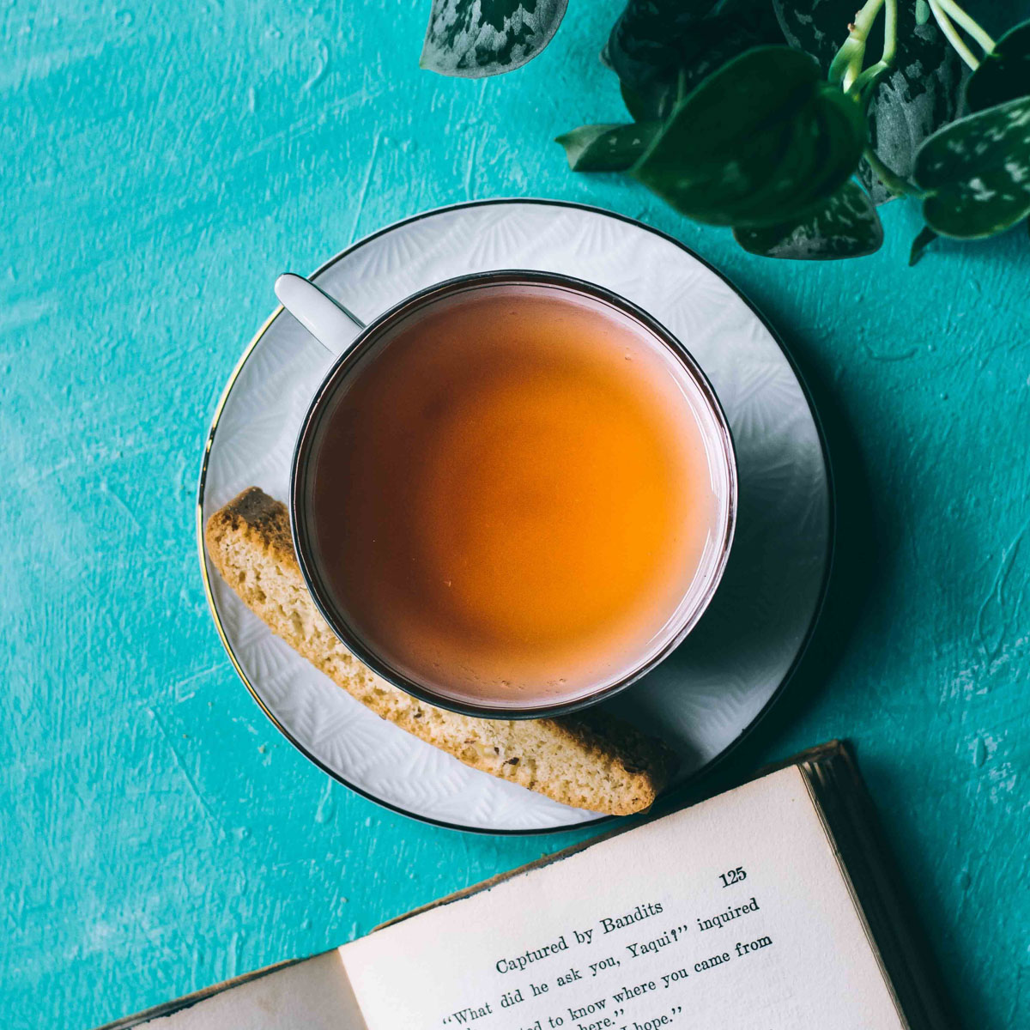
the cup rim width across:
9.8 centimeters
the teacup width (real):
10.3 centimeters
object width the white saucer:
15.1 centimeters
